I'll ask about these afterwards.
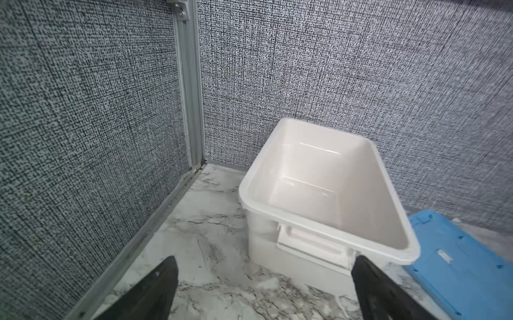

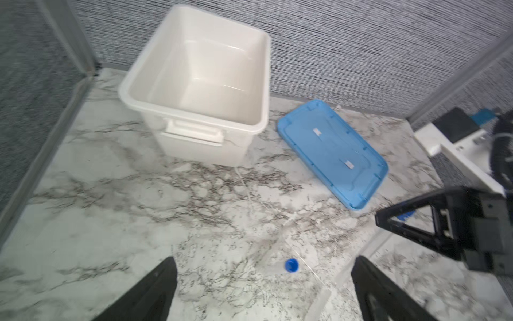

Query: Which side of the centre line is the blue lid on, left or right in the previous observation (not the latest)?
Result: Right
